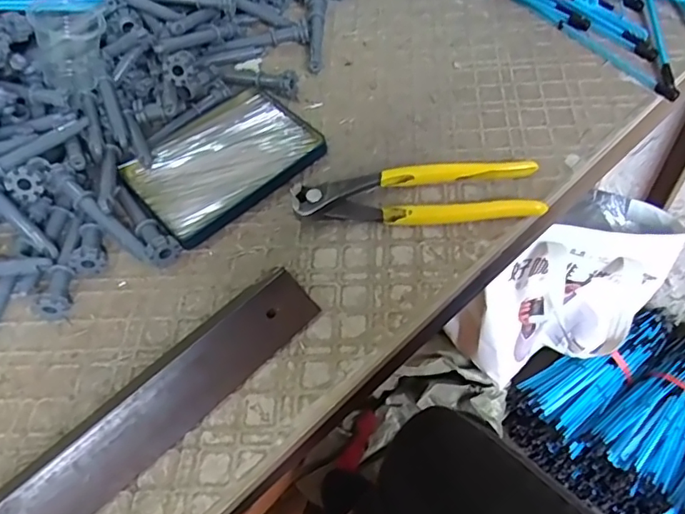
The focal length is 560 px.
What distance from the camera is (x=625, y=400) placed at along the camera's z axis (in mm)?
831

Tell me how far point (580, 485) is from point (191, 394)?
0.80 meters

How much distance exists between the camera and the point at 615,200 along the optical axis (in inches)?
27.79

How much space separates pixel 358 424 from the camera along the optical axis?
96.2 centimetres

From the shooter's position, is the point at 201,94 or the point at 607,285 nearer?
the point at 201,94

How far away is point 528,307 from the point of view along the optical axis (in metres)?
0.77

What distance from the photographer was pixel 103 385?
0.34m

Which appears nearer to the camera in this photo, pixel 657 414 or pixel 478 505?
pixel 478 505

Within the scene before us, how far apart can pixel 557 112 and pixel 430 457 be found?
0.30 metres

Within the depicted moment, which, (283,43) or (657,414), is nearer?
(283,43)

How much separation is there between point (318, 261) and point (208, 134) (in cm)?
15.1

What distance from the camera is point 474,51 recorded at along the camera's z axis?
46.3 cm

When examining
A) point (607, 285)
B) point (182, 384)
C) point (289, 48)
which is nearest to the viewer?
point (182, 384)

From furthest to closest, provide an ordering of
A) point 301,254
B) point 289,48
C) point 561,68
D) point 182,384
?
1. point 289,48
2. point 561,68
3. point 301,254
4. point 182,384

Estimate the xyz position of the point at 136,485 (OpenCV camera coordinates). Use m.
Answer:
(-0.107, 0.120, 0.303)

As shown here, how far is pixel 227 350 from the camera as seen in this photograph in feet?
1.06

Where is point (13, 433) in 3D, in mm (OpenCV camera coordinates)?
(-184, 99, 330)

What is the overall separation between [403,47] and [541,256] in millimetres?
355

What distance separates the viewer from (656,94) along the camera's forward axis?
1.310ft

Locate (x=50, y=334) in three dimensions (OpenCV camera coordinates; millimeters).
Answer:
(-180, 48, 362)

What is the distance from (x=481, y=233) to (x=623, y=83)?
184 mm

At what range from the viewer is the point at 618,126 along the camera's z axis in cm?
39.6

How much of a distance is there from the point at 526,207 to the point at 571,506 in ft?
0.80
